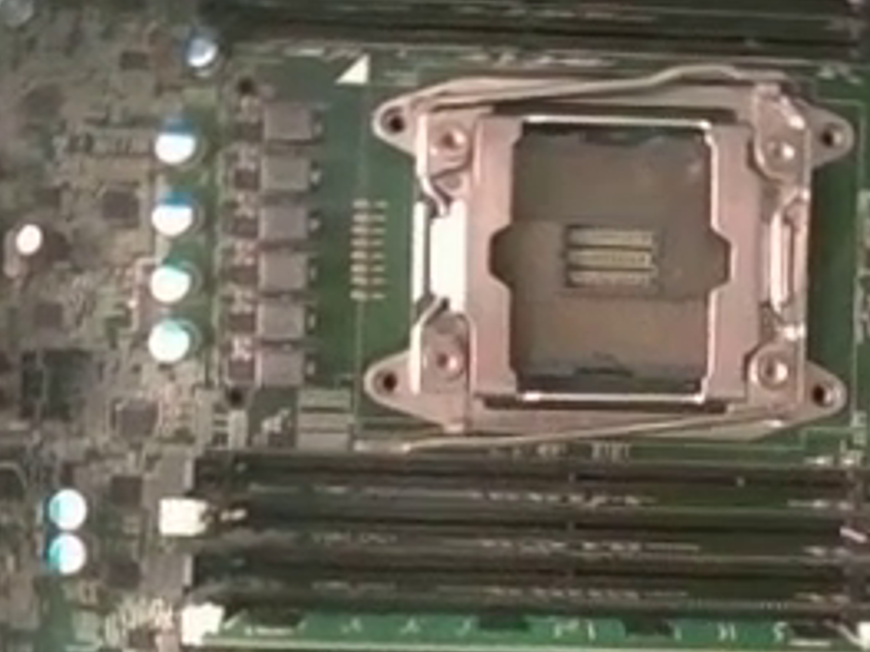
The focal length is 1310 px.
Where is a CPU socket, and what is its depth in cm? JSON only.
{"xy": [610, 230], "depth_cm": 28.4}
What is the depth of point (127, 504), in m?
0.284
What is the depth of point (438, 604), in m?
0.283
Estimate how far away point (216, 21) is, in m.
0.274
